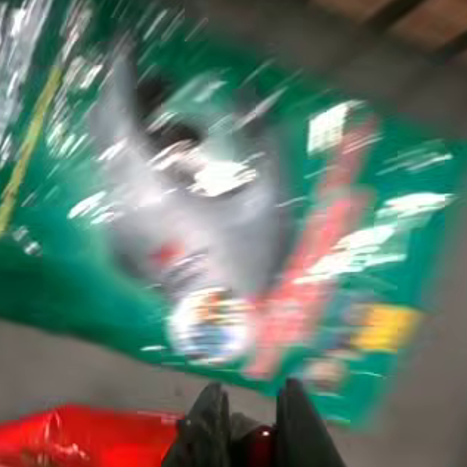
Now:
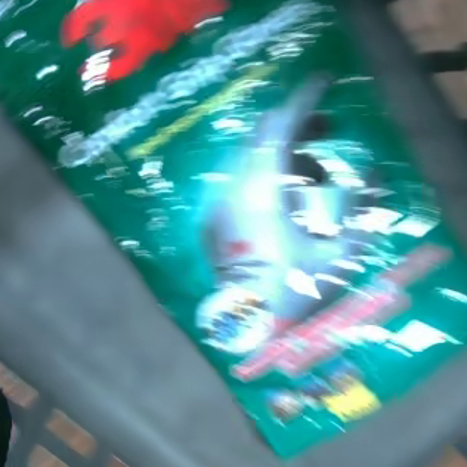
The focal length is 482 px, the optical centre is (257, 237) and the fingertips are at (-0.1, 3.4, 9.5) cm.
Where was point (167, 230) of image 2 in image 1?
[84, 286]
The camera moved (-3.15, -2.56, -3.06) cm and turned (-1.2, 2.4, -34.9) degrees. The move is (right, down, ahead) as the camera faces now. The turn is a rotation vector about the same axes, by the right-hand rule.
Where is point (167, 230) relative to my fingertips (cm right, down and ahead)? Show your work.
Same point in image 1: (84, 286)
Lens distortion: small
With the camera's turn undone = (84, 286) rotated by (1.2, -2.4, 34.9) degrees = (68, 162)
Disparity in x = 68 - 167 = -99 px
Pixels from centre = 68 - 257 = -189 px
Depth = (focal length · move right - pixels from centre · move ahead) / disparity = (482 · (-3.15) - (-189) · (-3.06)) / (-99) = (-1518.3 - 578.34) / (-99) = -2096.64 / (-99) = 21.2 cm
Right of the camera = (x - centre x) · depth / focal length = (167 - 257) · 21.2 / 482 = -4.0 cm
Down from the camera = (y - centre y) · depth / focal length = (230 - 237) · 21.2 / 482 = -0.3 cm
From the fingertips = (right, down, depth) - fingertips = (-4.0, -0.3, 21.2) - (-0.1, 3.4, 9.5) = (-3.9, -3.7, 11.7) cm
Between the fingers? no
